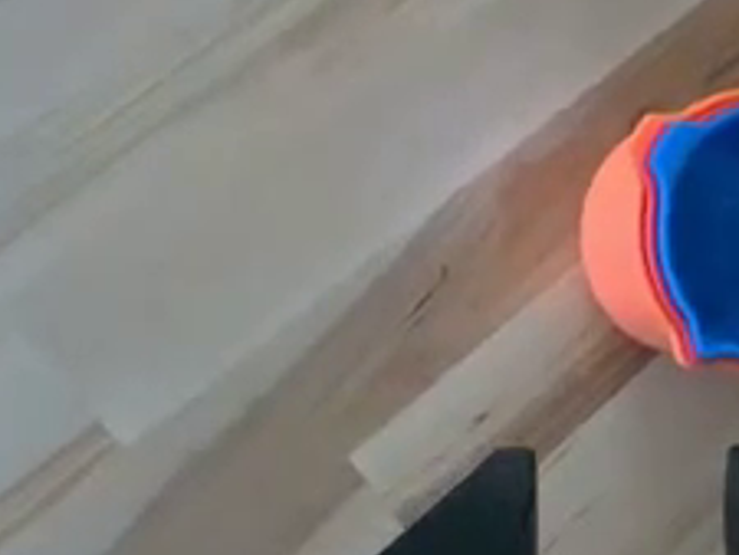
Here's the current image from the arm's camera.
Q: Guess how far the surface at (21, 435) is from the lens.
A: 313 millimetres
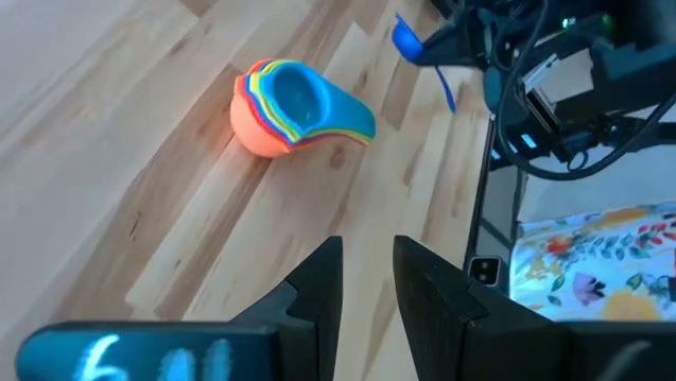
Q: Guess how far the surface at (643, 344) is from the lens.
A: 36 millimetres
